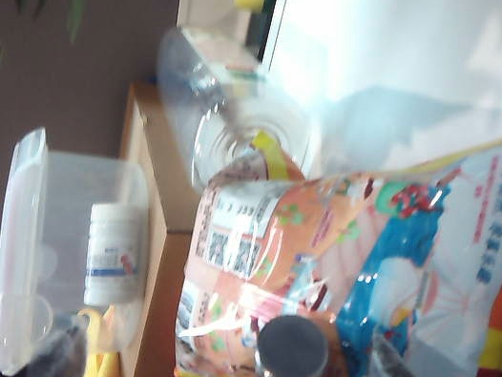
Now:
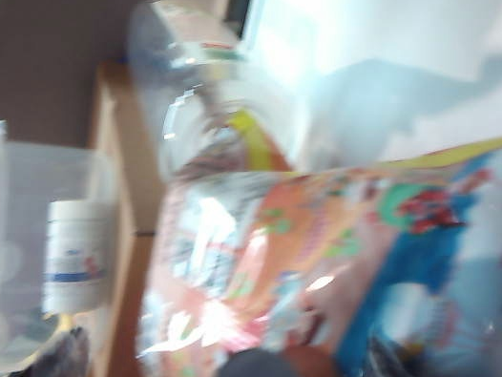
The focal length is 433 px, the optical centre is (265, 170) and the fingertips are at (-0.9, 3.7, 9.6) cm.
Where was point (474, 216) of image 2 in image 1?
[450, 203]
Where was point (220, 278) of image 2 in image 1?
[244, 263]
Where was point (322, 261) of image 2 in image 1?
[330, 245]
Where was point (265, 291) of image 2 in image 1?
[282, 271]
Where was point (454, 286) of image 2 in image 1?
[435, 260]
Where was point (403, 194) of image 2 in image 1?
[393, 189]
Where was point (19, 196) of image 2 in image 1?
[59, 200]
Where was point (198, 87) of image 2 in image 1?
[221, 104]
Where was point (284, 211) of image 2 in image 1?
[299, 207]
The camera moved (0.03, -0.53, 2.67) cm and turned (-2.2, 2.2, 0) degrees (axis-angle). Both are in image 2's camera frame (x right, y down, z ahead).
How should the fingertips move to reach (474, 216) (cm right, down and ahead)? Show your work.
Match in image 1: (450, 203)
Lens distortion: small
With the camera's turn undone = (450, 203) rotated by (2.2, -2.2, 0) degrees = (430, 186)
Shift in x = 430 - 474 = -44 px
Pixels from centre = 430 - 265 = 165 px
Depth = (focal length * move right - pixels from centre * move ahead) / shift = (433 * 0.03 - 165 * 2.67) / (-44) = (12.99 - 440.55) / (-44) = -427.56 / (-44) = 9.7 cm
Right of the camera = (x - centre x) * depth / focal length = (474 - 265) * 9.7 / 433 = 4.7 cm
Down from the camera = (y - centre y) * depth / focal length = (216 - 170) * 9.7 / 433 = 1.0 cm
Offset = (right, down, depth) - fingertips = (4.7, 1.0, 9.7) - (-0.9, 3.7, 9.6) = (5.6, -2.7, 0.1) cm
Between the fingers? no
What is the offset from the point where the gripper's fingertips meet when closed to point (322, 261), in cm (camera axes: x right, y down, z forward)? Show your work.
Match in image 1: (330, 245)
Lens distortion: small
With the camera's turn undone = (330, 245) rotated by (2.2, -2.2, 0) degrees = (313, 228)
Shift in y = 228 - 261 = -33 px
Pixels from centre = 228 - 170 = 58 px
Depth = (focal length * move down - pixels from centre * move ahead) / shift = (433 * (-0.53) - 58 * 2.67) / (-33) = (-229.49 - 154.86) / (-33) = -384.35 / (-33) = 11.6 cm
Right of the camera = (x - centre x) * depth / focal length = (322 - 265) * 11.6 / 433 = 1.5 cm
Down from the camera = (y - centre y) * depth / focal length = (261 - 170) * 11.6 / 433 = 2.4 cm
Offset = (right, down, depth) - fingertips = (1.5, 2.4, 11.6) - (-0.9, 3.7, 9.6) = (2.4, -1.3, 2.0) cm
Between the fingers? no
